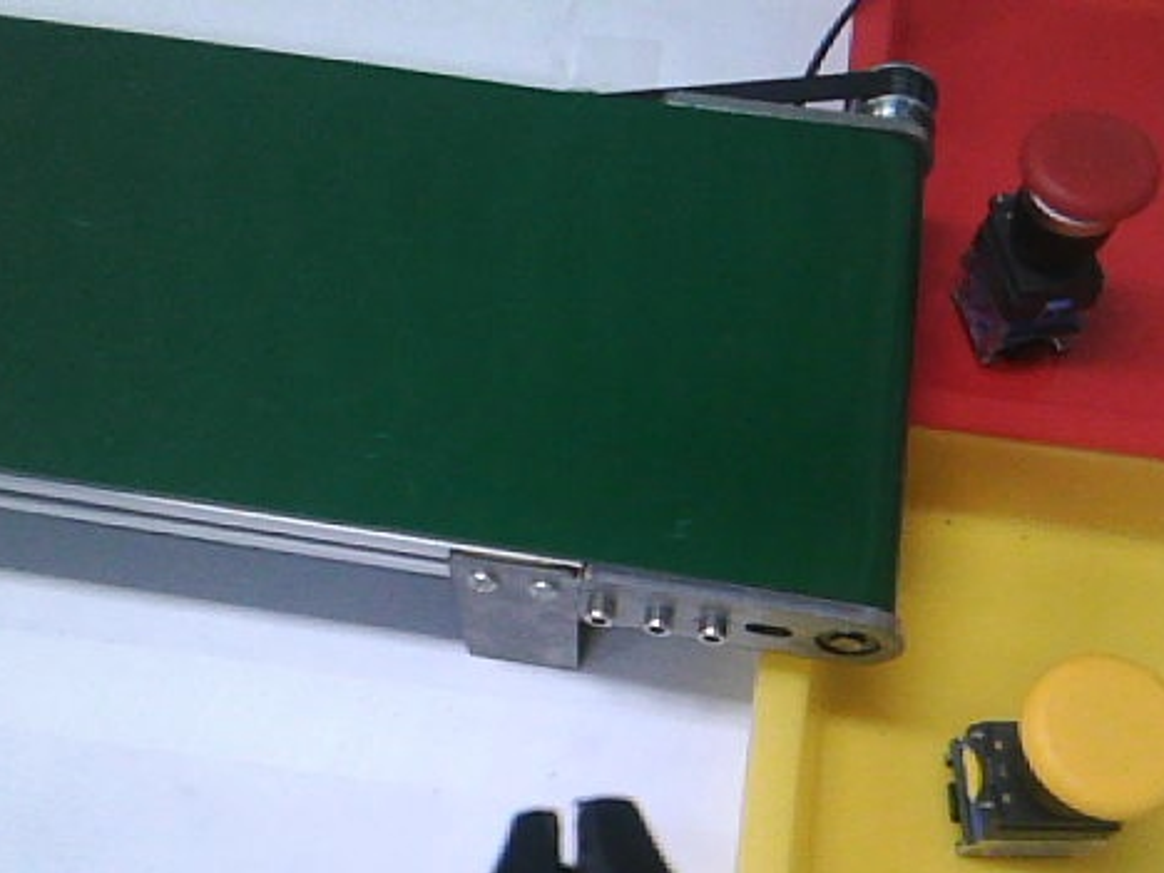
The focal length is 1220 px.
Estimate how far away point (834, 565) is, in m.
0.302
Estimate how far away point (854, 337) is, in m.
0.329
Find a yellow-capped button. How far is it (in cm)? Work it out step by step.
Pixel: (1105, 732)
Edge pixels: (1053, 792), (1162, 683)
Size in pixels = √((1162 - 1053)² + (792 - 683)²) = 154 px
Actual size ≈ 3.7 cm
Distance from the camera = focal length · actual size / size in pixels = 1220 · 3.7 / 154 = 29.3 cm
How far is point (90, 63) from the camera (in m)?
0.365
